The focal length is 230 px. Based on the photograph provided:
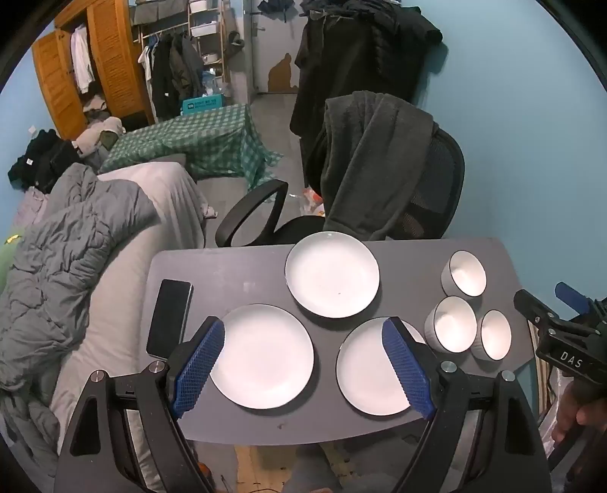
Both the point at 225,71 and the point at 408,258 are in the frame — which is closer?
the point at 408,258

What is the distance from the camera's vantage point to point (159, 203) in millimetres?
805

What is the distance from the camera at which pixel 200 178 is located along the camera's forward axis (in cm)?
141.0

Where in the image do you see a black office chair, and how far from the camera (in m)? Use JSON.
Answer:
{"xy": [417, 189], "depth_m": 0.542}

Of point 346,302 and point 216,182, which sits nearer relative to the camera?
point 346,302

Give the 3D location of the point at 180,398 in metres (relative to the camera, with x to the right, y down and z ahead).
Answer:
(-0.042, 0.050, 0.061)

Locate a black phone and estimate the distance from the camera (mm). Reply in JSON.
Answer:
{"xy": [169, 317], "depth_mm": 355}

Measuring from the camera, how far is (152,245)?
2.403ft

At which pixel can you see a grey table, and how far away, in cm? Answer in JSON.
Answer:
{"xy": [242, 272], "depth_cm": 41.8}

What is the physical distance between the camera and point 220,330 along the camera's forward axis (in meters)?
0.10

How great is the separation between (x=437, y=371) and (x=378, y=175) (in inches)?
22.13

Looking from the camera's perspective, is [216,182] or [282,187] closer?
[282,187]

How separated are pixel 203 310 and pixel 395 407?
1.183 feet

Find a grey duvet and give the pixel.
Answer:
(68, 242)

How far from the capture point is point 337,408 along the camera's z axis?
1.016 ft

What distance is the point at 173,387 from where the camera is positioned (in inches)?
2.46

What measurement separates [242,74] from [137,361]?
2.31 meters

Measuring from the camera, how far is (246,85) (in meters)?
1.75

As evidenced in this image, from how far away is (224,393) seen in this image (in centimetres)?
28.5

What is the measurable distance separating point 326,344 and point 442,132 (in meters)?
0.53

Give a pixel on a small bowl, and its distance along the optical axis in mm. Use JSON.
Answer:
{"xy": [495, 335], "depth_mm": 347}

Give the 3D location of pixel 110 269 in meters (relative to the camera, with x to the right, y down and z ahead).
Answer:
(-0.692, 0.050, 0.628)
